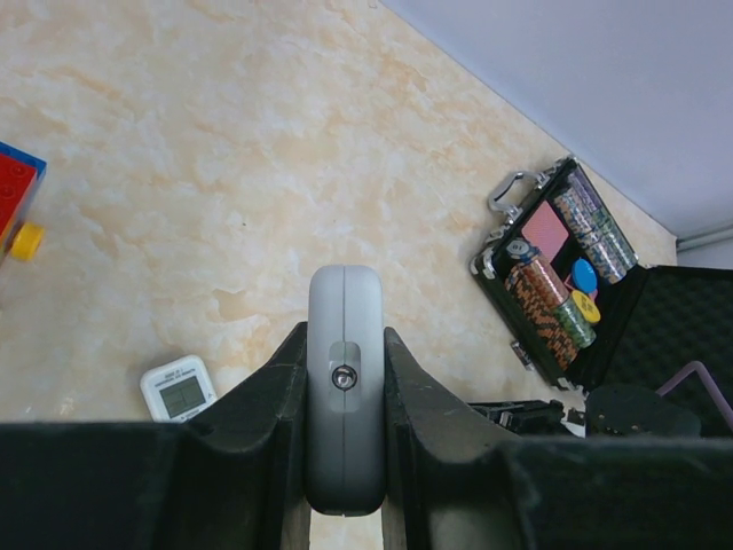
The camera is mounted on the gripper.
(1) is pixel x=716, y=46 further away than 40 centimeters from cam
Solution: Yes
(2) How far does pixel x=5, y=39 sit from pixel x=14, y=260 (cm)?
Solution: It comes to 18.2 centimeters.
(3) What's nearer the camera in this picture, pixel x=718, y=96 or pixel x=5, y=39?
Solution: The closer one is pixel x=5, y=39.
